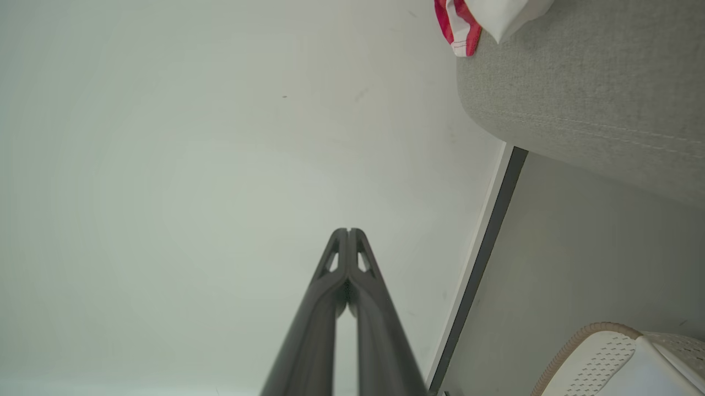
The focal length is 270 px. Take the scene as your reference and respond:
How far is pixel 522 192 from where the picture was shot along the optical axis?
0.67 meters

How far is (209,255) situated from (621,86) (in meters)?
0.82

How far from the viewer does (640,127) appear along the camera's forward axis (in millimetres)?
141

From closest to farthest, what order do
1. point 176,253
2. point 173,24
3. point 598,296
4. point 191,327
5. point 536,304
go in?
point 598,296 < point 173,24 < point 536,304 < point 176,253 < point 191,327

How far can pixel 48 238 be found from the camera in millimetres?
687

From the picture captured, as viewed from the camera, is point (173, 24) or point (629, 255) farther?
point (173, 24)

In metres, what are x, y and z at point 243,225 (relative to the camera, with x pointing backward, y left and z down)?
(-0.702, 0.277, 0.018)

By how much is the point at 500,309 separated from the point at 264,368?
78.4 centimetres

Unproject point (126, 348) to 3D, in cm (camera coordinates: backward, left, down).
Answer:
(-87.0, 74.5, 44.1)

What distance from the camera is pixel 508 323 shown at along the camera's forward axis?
27.14 inches

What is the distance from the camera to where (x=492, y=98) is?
27.7 centimetres

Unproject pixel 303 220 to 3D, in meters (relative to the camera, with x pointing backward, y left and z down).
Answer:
(-0.703, 0.119, 0.004)

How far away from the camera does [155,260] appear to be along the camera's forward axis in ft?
2.41

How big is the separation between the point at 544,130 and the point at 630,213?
0.36 metres

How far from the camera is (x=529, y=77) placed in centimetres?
21.3

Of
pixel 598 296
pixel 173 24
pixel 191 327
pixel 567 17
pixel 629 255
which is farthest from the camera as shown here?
pixel 191 327

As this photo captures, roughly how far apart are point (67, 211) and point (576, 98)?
1004mm

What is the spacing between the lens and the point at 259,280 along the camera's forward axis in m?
0.78

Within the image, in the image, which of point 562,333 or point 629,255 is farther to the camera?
point 562,333

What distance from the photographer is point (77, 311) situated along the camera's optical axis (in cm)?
79.4

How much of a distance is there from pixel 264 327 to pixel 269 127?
0.62m

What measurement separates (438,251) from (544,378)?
40.6cm

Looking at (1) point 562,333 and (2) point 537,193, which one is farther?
(2) point 537,193
